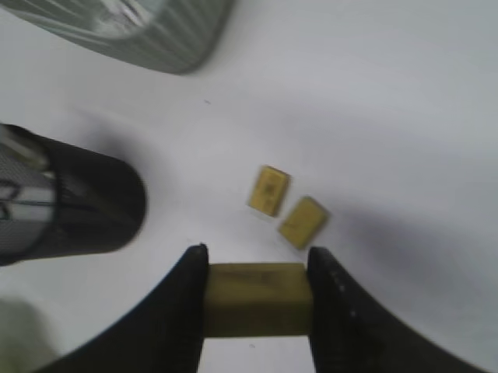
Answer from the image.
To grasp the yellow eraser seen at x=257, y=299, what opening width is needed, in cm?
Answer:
2.0 cm
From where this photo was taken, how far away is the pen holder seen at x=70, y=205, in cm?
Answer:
22.9 cm
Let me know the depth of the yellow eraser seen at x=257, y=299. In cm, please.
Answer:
10.1 cm
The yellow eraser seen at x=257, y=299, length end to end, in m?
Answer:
0.028 m
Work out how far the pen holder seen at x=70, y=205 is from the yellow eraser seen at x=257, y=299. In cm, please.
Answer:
16.9 cm
